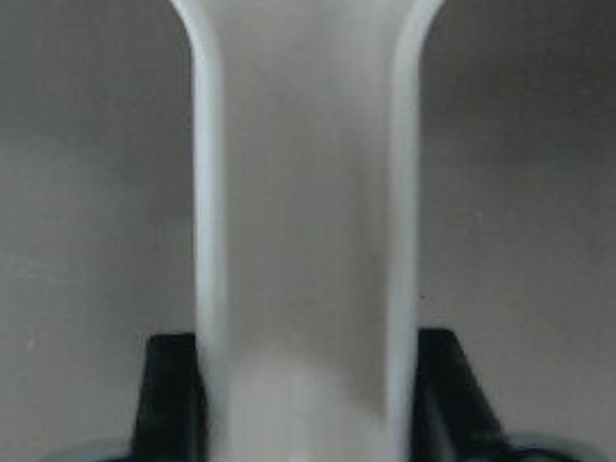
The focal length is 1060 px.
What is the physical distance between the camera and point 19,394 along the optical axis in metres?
0.235

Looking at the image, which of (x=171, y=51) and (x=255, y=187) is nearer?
(x=255, y=187)

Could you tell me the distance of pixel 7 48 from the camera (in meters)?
0.203

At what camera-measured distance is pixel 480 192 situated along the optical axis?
218 mm

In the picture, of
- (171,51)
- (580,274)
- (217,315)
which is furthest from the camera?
(580,274)

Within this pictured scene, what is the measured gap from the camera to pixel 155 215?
0.218m

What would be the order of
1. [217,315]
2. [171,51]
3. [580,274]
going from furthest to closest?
[580,274], [171,51], [217,315]

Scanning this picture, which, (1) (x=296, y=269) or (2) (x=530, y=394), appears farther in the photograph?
(2) (x=530, y=394)

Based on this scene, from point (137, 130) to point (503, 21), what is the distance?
7.5 cm

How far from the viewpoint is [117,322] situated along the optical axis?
22.8 cm

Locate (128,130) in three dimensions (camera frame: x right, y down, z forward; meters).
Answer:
(-0.036, -0.020, 0.211)

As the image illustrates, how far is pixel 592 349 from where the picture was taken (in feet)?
0.766

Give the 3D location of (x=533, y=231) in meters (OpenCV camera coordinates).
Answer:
(0.046, 0.000, 0.222)

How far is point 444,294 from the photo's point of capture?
228 mm

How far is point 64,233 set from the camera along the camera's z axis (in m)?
0.220

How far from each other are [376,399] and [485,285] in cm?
6.7

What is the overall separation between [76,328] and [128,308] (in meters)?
0.012

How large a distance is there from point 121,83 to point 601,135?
95 mm

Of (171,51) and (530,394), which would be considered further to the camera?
(530,394)

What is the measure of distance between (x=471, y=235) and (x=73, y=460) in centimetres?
12.4

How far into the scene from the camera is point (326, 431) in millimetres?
170

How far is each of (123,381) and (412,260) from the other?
9.6 cm

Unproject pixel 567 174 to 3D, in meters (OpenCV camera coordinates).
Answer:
(0.052, -0.012, 0.217)
